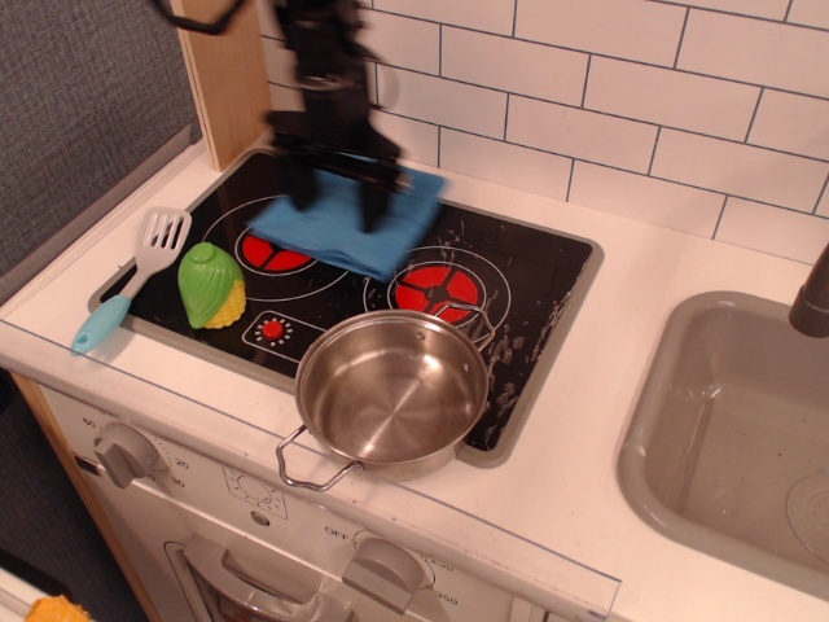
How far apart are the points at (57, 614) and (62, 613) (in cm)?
0.2
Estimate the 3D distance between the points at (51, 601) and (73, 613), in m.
0.009
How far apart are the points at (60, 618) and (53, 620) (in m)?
0.002
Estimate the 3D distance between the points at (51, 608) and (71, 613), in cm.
0.7
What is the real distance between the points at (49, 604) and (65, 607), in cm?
0.5
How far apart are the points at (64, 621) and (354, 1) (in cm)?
32.7
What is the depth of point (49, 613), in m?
0.25
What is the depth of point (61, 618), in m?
0.25
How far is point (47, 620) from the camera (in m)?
0.25
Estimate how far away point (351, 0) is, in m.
0.42
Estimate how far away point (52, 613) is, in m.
0.25
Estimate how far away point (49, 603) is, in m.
0.26
